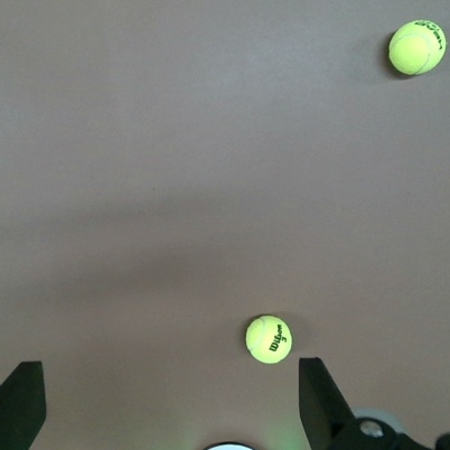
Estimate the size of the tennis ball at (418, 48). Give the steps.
Actual size: about 6.6 cm
Edge pixels: (399, 29), (435, 65)
Size in the image = sqrt((435 - 399)^2 + (65 - 29)^2) = 51 px
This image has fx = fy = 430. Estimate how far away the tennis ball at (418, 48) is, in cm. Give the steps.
Distance = focal length * actual size / size in the image = 430 * 6.6 / 51 = 55.6 cm
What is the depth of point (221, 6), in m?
0.589
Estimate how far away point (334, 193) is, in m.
0.635
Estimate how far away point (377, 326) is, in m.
0.674
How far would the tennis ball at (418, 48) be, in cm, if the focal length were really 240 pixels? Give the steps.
Distance = focal length * actual size / size in the image = 240 * 6.6 / 51 = 31.1 cm
